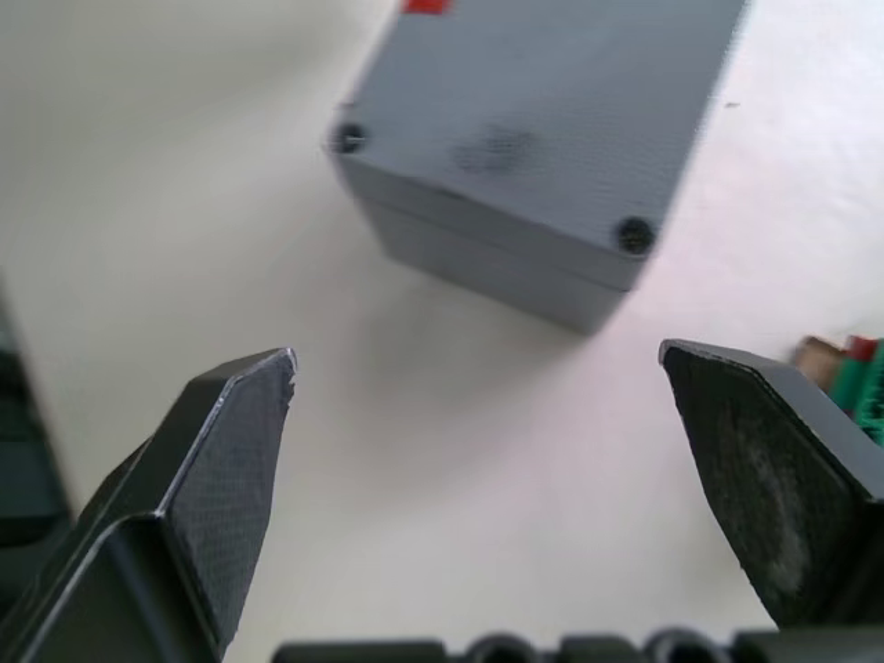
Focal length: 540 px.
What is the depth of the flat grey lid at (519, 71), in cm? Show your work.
Physical span ≈ 6.7 cm
Edges: (394, 27), (695, 133)
Apparent span = √((695 - 394)² + (133 - 27)²) = 319 px
Distance from the camera = focal length · physical span / apparent span = 540 · 6.7 / 319 = 11.3 cm
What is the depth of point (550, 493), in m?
0.140
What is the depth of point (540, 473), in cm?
14.2
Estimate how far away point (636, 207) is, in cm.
10.0
